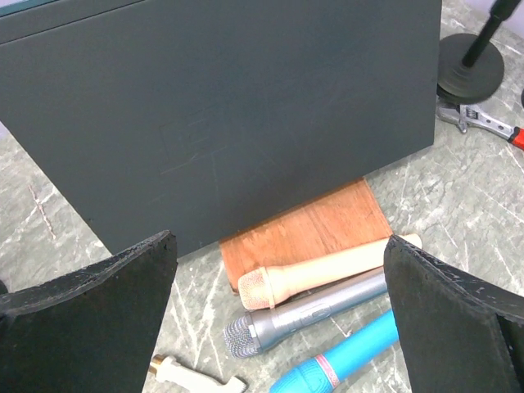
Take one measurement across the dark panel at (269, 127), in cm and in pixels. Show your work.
Physical size ≈ 47.3 cm
Edges: (6, 127), (434, 127)
Size in pixels = 434 - 6 = 428 px
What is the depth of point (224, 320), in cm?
43.4
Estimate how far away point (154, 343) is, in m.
0.126
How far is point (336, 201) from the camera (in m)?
0.488
